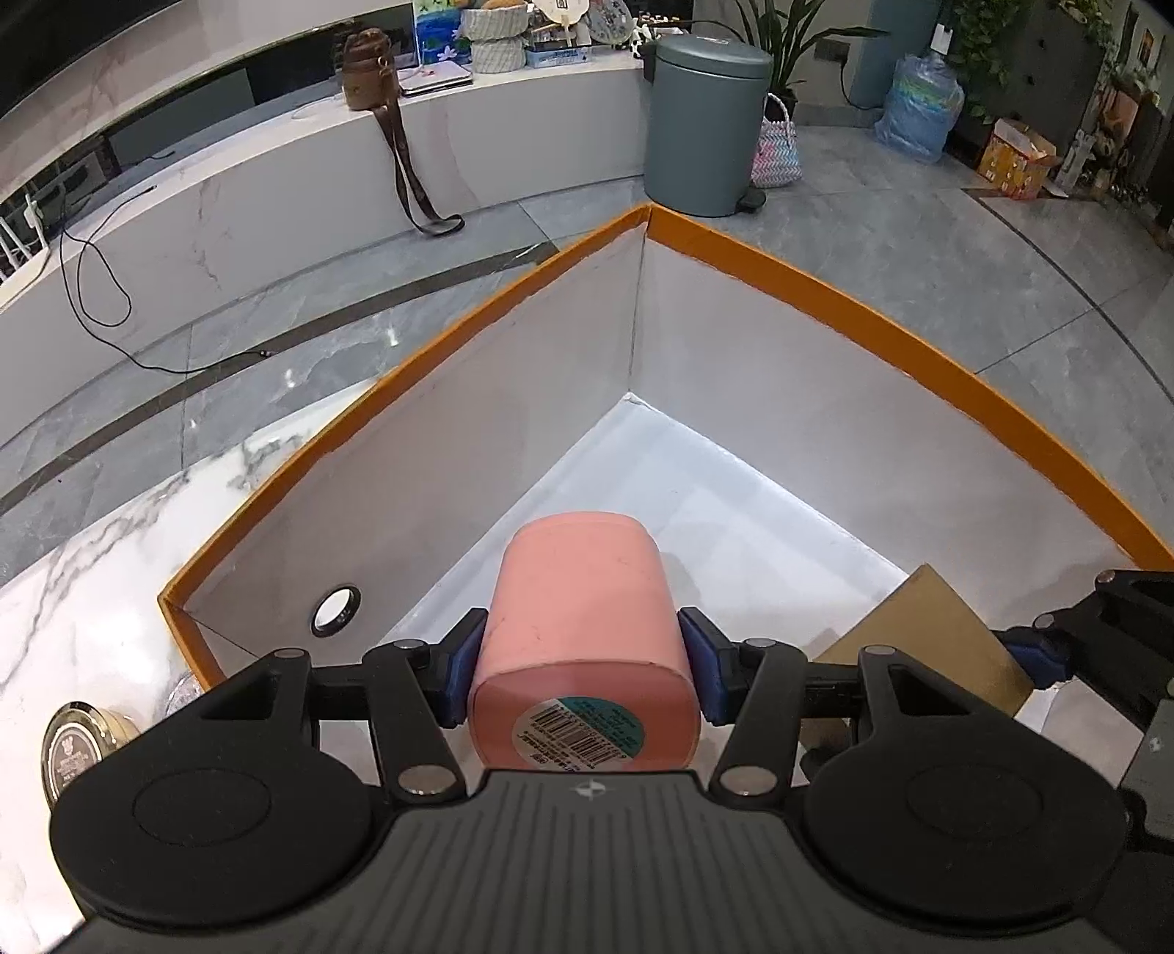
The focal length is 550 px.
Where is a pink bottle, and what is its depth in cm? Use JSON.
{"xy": [580, 680], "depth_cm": 10.5}
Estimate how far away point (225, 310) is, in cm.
93.6
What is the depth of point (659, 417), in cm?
27.6
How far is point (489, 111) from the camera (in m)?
0.897
